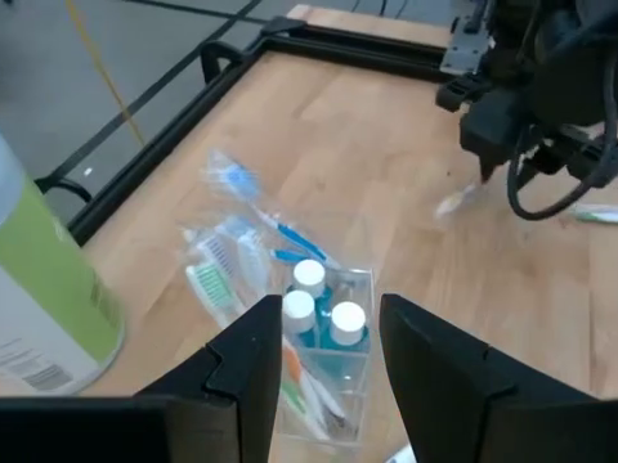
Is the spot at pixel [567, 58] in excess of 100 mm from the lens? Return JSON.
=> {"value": true}
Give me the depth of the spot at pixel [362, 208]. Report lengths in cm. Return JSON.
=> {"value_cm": 46.4}
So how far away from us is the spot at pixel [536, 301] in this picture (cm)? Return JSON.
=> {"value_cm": 39.0}
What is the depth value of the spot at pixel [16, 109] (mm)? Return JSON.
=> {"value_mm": 2105}
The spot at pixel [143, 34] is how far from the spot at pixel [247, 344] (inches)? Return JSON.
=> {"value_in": 119.0}
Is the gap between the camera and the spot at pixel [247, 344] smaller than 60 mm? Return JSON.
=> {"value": false}
